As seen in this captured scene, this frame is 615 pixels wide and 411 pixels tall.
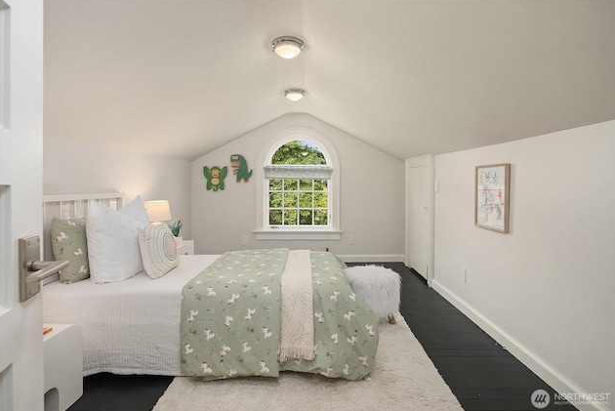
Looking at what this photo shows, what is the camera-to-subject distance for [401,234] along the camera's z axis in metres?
5.15

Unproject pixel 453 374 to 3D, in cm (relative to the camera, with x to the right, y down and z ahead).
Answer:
(93, 108, 210)

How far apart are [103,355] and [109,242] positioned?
690 millimetres

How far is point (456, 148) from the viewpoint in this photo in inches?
127

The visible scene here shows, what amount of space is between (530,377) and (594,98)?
166 cm

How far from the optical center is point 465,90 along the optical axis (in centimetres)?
207

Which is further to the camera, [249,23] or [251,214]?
[251,214]

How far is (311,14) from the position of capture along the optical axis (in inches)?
76.1

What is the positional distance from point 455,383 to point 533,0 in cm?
202

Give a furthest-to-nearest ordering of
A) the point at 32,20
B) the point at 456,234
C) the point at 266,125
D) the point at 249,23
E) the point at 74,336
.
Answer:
the point at 266,125 > the point at 456,234 > the point at 249,23 > the point at 74,336 > the point at 32,20

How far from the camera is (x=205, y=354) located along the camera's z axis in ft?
6.45

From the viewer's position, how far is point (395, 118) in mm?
3237

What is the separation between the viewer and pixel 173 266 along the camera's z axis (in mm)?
2422

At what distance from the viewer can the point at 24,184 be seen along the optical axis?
2.22 ft

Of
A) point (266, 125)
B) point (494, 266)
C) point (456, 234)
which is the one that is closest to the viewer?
point (494, 266)

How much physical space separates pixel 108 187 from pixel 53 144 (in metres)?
0.74

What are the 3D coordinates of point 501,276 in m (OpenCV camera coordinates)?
(1.49, 0.55, 2.52)

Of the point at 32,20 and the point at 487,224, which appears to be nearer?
the point at 32,20

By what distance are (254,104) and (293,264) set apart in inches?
81.4

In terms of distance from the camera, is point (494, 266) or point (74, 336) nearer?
point (74, 336)

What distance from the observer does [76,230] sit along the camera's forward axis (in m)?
2.16

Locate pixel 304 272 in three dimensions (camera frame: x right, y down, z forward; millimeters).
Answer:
(-24, 475, 2312)

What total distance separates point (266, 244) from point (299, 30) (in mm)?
3490
